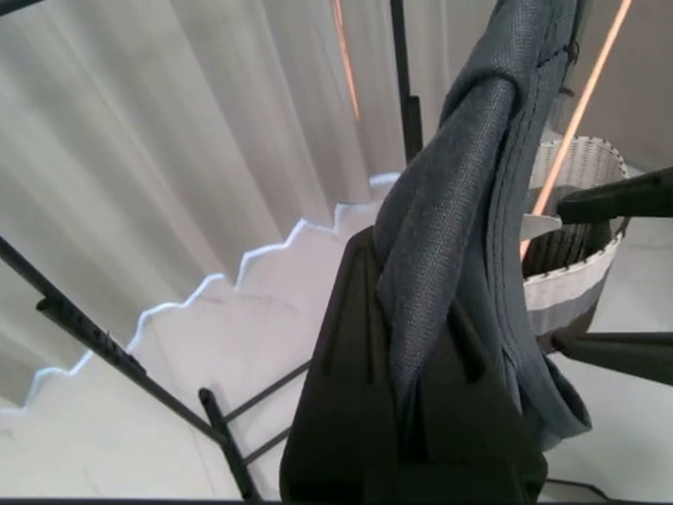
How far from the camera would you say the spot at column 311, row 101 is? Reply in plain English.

The camera's distance to the spot at column 311, row 101 comes out to 1.40 m.

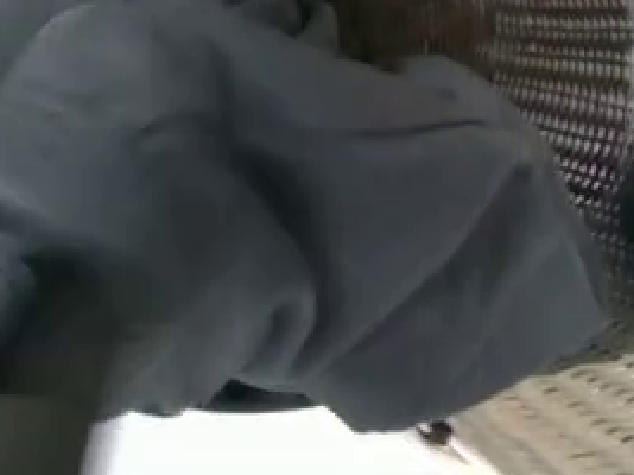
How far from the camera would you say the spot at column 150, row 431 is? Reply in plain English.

The camera's distance to the spot at column 150, row 431 comes out to 0.66 m.

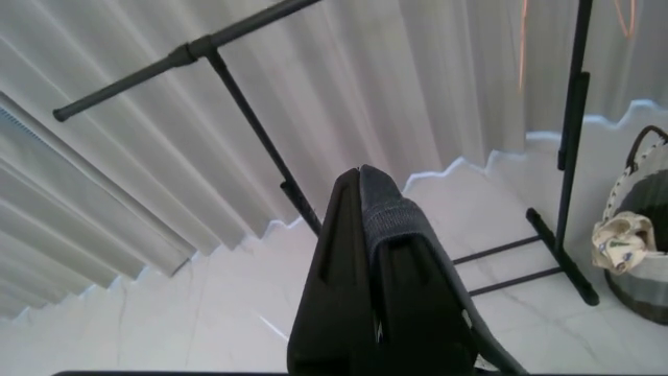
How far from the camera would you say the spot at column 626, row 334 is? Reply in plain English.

The camera's distance to the spot at column 626, row 334 comes out to 1.00 m.

